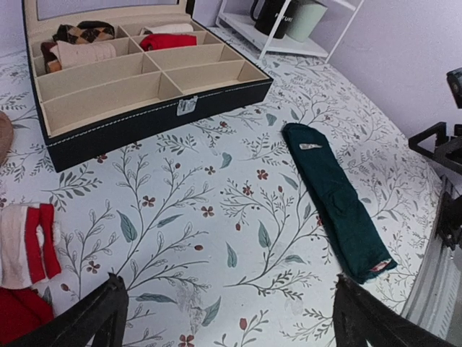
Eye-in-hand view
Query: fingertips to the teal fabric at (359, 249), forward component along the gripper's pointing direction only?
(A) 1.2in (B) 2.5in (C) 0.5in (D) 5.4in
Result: D
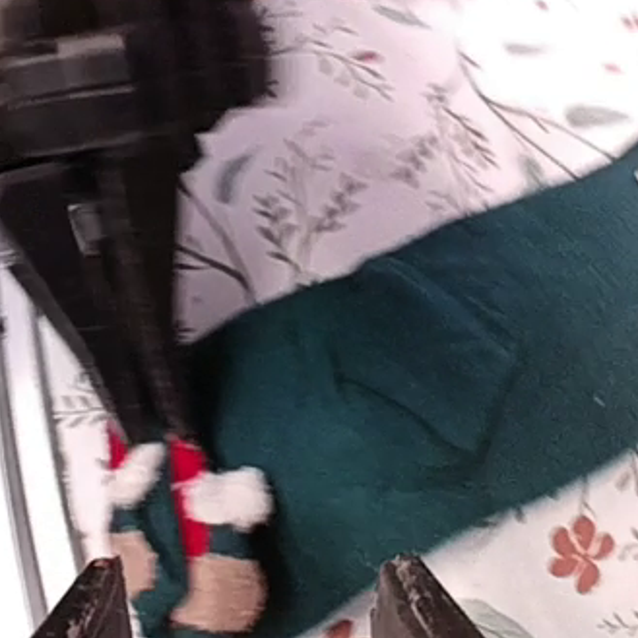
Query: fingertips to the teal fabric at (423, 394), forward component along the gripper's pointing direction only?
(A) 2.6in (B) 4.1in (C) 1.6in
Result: A
